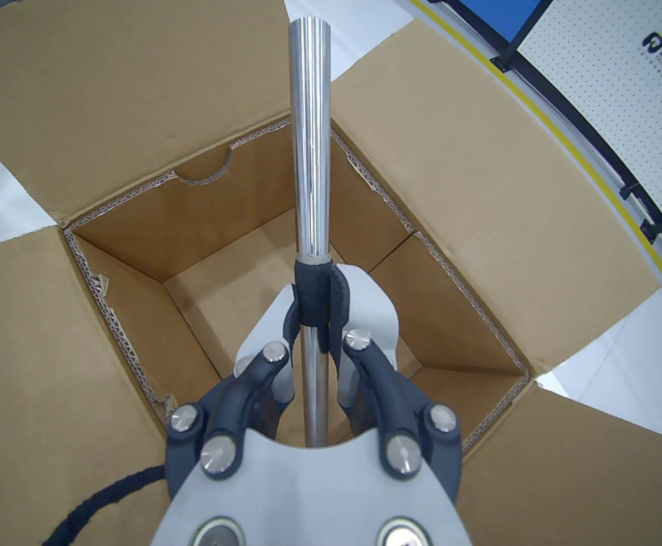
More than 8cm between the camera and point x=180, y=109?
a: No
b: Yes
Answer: b
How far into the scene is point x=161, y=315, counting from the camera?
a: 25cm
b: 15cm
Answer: a
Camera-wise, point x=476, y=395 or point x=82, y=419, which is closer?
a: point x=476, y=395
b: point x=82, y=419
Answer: b
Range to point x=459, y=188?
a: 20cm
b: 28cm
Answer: a
